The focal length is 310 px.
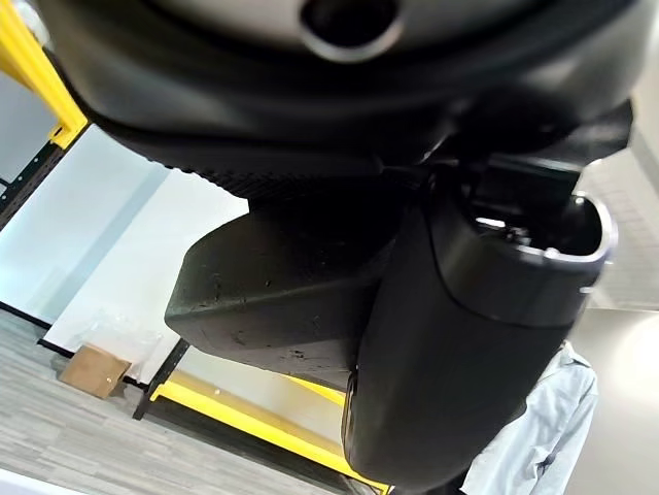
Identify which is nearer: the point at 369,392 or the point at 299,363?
the point at 369,392

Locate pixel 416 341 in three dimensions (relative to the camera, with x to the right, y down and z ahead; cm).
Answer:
(1.5, 1.7, 6.5)

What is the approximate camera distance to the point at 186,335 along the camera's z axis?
0.125 m

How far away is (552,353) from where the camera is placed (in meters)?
0.062

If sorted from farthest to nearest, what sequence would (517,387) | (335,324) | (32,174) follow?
(32,174) → (335,324) → (517,387)

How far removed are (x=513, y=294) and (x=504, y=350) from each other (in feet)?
0.045

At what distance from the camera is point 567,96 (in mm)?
44

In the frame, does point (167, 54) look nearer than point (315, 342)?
Yes

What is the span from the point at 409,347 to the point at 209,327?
7.5 cm

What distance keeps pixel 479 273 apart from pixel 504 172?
0.69 inches

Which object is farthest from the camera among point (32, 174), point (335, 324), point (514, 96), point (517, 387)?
point (32, 174)

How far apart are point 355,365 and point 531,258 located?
0.063 meters

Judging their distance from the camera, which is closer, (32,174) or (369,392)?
(369,392)

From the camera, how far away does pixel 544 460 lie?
101.2 cm

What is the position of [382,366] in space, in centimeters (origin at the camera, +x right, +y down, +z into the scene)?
(0.9, 2.5, 7.5)

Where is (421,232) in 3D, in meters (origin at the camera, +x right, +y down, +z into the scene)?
(0.015, -0.006, 0.061)

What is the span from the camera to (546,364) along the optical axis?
64mm

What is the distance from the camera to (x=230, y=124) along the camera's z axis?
5.1 cm

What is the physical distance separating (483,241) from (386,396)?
0.150 ft

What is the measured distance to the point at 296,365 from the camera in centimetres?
10.7

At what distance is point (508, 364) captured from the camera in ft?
0.206

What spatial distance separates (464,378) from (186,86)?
74mm

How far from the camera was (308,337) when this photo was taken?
93 mm
